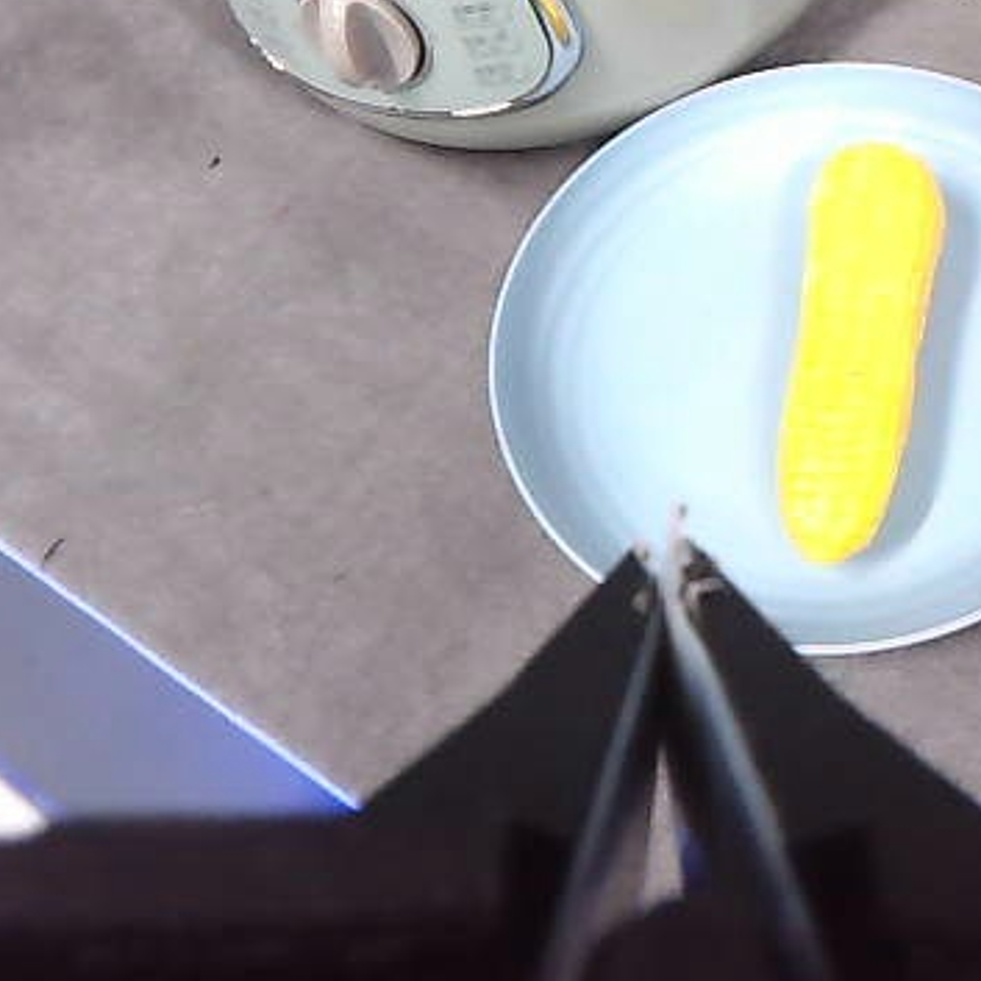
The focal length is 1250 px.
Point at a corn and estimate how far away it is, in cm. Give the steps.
Position in the image: (876, 229)
Edges: (797, 346), (915, 361)
Apparent span = √((915 − 797)² + (361 − 346)²) = 119 px
True span ≈ 3.3 cm
Depth = focal length × true span / apparent span = 1250 × 3.3 / 119 = 34.7 cm
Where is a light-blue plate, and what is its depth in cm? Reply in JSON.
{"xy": [648, 309], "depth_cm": 40.5}
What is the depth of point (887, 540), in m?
0.351
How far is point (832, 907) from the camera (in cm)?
6.6
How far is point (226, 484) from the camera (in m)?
0.406
